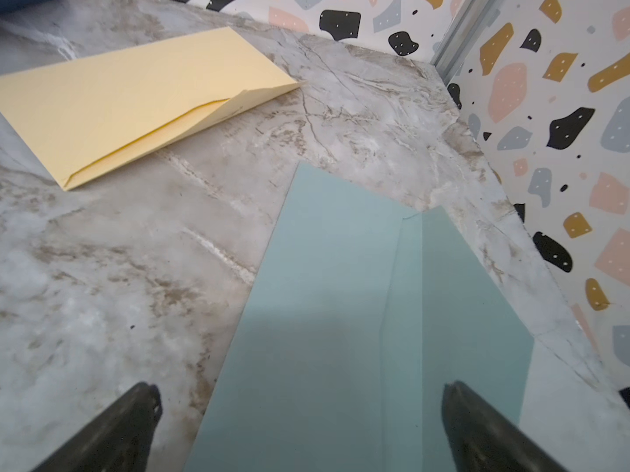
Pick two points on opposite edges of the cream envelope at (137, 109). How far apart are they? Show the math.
Actual size ≈ 21.6 cm
Opposite edges: (20, 136), (288, 76)
Apparent size = sqrt((288 - 20)^2 + (136 - 76)^2) = 275 px
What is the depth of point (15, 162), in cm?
17.7
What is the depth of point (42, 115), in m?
0.20
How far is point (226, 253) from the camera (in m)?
0.18
